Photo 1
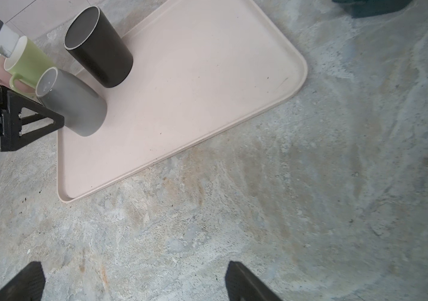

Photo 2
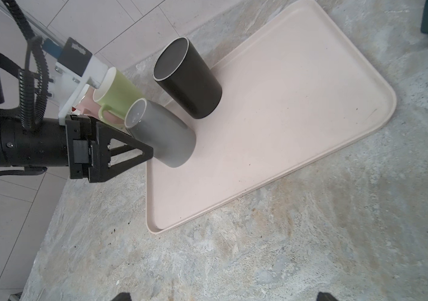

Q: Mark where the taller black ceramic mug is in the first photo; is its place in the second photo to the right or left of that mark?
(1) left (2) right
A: 2
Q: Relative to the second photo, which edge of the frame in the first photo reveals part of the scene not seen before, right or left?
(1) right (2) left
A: 1
